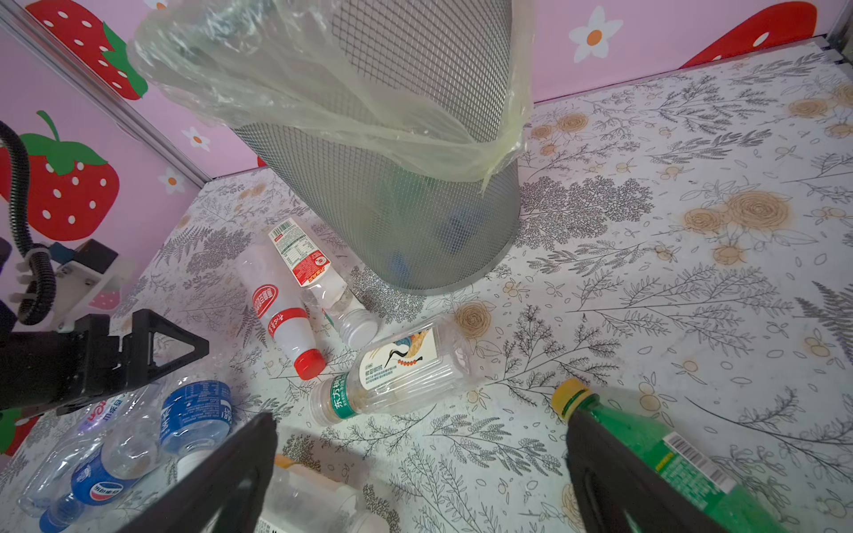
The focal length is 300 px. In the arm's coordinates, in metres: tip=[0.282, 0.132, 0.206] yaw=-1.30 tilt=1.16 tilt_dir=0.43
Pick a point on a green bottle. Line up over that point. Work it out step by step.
Green bottle: at (655, 452)
Going straight down, the gripper lands at: (503, 478)
Error right in the picture: about 0.098 m
Error up in the picture: about 0.004 m
Picture right, in the arm's axes = (cos(yaw), sin(yaw)) = (cos(-1.30), sin(-1.30)) = (0.267, -0.964)
Picture up, in the arm's axes = (-sin(yaw), cos(yaw)) = (0.964, 0.267)
Move = error right * picture right + error up * picture up = 0.098 * (0.267, -0.964) + 0.004 * (0.964, 0.267) = (0.030, -0.093) m
Goal = tip + move = (0.282, 0.132) + (0.030, -0.093) = (0.312, 0.039) m
Length of the move = sqrt(0.030^2 + (-0.093)^2) = 0.098 m
Lined up before moving (within 0.02 m)? 0.098 >= 0.02, so no
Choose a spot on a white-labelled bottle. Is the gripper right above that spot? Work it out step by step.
White-labelled bottle: at (396, 364)
Going straight down, the gripper lands at: (503, 478)
Error right in the picture: about -0.068 m
Error up in the picture: about 0.073 m
Picture right, in the arm's axes = (cos(yaw), sin(yaw)) = (cos(-1.30), sin(-1.30)) = (0.267, -0.964)
Picture up, in the arm's axes = (-sin(yaw), cos(yaw)) = (0.964, 0.267)
Move = error right * picture right + error up * picture up = -0.068 * (0.267, -0.964) + 0.073 * (0.964, 0.267) = (0.052, 0.085) m
Goal = tip + move = (0.282, 0.132) + (0.052, 0.085) = (0.334, 0.217) m
Length of the move = sqrt(0.052^2 + 0.085^2) = 0.100 m
Lined up (within 0.02 m)? 0.100 >= 0.02, so no
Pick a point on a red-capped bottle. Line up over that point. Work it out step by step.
Red-capped bottle: at (282, 318)
Going straight down, the gripper lands at: (503, 478)
Error right in the picture: about -0.227 m
Error up in the picture: about 0.153 m
Picture right, in the arm's axes = (cos(yaw), sin(yaw)) = (cos(-1.30), sin(-1.30)) = (0.267, -0.964)
Picture up, in the arm's axes = (-sin(yaw), cos(yaw)) = (0.964, 0.267)
Move = error right * picture right + error up * picture up = -0.227 * (0.267, -0.964) + 0.153 * (0.964, 0.267) = (0.087, 0.260) m
Goal = tip + move = (0.282, 0.132) + (0.087, 0.260) = (0.369, 0.392) m
Length of the move = sqrt(0.087^2 + 0.260^2) = 0.274 m
Lined up before moving (within 0.02 m)? 0.274 >= 0.02, so no
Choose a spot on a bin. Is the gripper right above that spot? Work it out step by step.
Bin: at (392, 193)
Going straight down, the gripper lands at: (503, 478)
Error right in the picture: about -0.031 m
Error up in the picture: about 0.152 m
Picture right, in the arm's axes = (cos(yaw), sin(yaw)) = (cos(-1.30), sin(-1.30)) = (0.267, -0.964)
Picture up, in the arm's axes = (-sin(yaw), cos(yaw)) = (0.964, 0.267)
Move = error right * picture right + error up * picture up = -0.031 * (0.267, -0.964) + 0.152 * (0.964, 0.267) = (0.138, 0.070) m
Goal = tip + move = (0.282, 0.132) + (0.138, 0.070) = (0.420, 0.202) m
Length of the move = sqrt(0.138^2 + 0.070^2) = 0.155 m
Lined up (within 0.02 m)? 0.155 >= 0.02, so no
